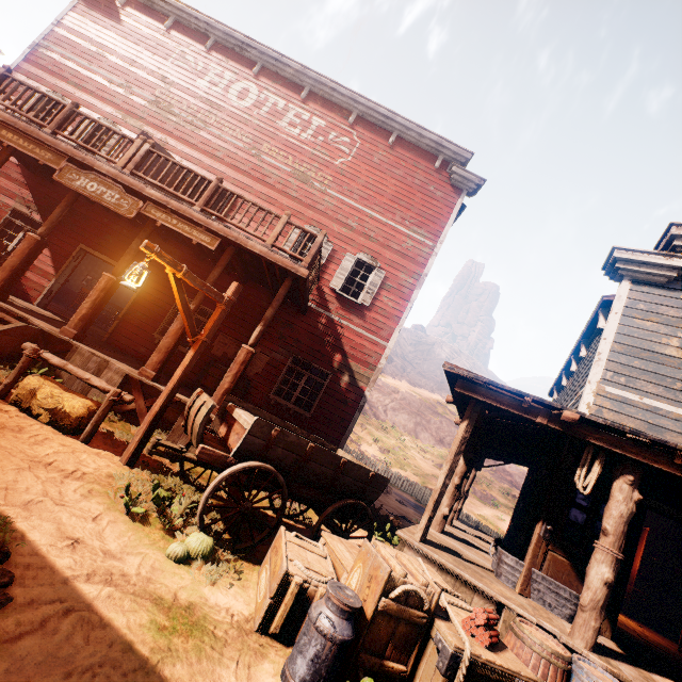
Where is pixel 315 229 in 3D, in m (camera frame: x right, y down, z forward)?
(-0.86, -3.80, 11.65)

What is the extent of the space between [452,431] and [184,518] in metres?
47.5

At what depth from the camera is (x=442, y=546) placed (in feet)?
19.6

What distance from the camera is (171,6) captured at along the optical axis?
41.5 ft

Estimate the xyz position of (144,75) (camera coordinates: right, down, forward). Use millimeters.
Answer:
(-7049, -9533, 12227)

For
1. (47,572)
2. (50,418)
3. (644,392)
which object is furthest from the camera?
(644,392)

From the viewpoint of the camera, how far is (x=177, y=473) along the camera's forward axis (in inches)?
228

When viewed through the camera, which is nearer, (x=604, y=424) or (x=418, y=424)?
(x=604, y=424)

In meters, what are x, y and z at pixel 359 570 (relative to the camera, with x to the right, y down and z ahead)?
(0.19, 2.38, 3.53)

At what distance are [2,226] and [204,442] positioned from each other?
461 inches

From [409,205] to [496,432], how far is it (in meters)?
8.15

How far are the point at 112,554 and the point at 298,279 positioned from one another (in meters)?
6.70

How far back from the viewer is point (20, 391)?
5324 mm

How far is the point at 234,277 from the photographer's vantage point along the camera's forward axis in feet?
36.4

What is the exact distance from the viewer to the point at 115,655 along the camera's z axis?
2.30 metres

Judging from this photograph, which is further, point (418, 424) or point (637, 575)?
point (418, 424)

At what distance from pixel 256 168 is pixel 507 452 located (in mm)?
13347

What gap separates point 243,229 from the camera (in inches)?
320

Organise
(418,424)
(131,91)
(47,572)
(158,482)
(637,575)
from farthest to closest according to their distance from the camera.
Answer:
(418,424), (131,91), (637,575), (158,482), (47,572)

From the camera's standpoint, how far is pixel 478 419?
19.3 ft

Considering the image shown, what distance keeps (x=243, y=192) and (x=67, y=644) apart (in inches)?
470

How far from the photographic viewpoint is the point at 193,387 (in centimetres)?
977

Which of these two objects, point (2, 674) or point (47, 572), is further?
point (47, 572)
